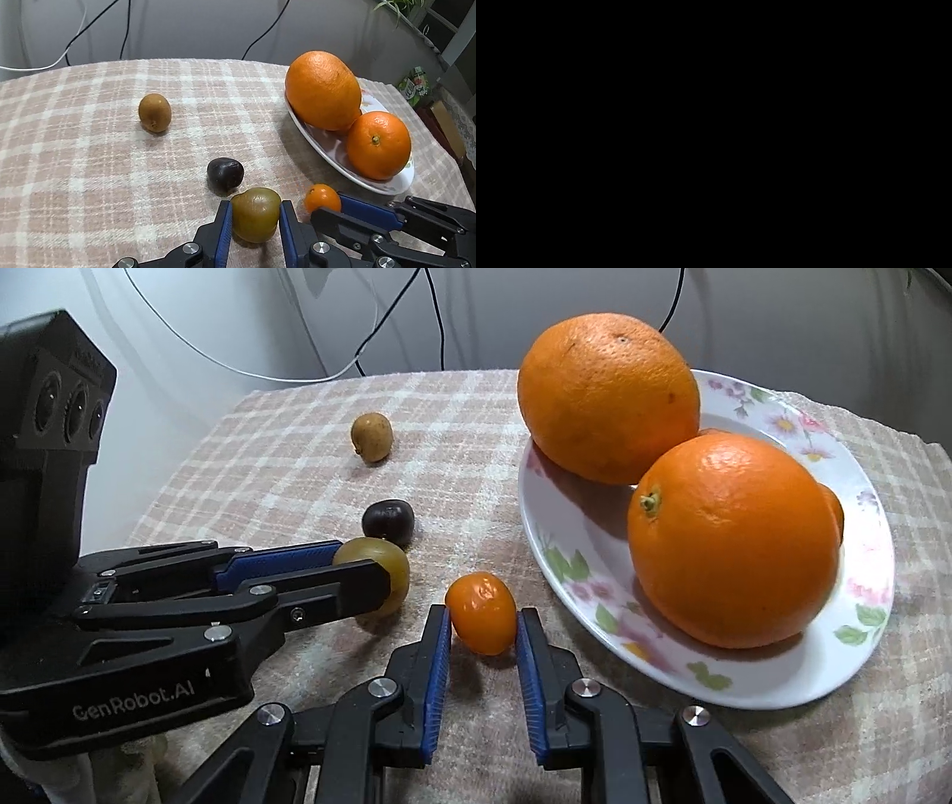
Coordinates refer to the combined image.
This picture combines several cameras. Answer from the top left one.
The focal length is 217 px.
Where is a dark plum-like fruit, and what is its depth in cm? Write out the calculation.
Location: (225, 173)
Opposite edges: (206, 176), (243, 176)
Size in the image = 243 − 206 = 37 px
Real size ≈ 2.5 cm
Distance from the camera = focal length × real size / size in the image = 217 × 2.5 / 37 = 14.7 cm
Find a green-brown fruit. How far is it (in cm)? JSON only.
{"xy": [257, 224], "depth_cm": 11.6}
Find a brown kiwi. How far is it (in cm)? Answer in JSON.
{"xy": [154, 111], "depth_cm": 14.6}
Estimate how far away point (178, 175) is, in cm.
14.6
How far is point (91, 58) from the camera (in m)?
0.297
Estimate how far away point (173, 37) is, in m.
0.348
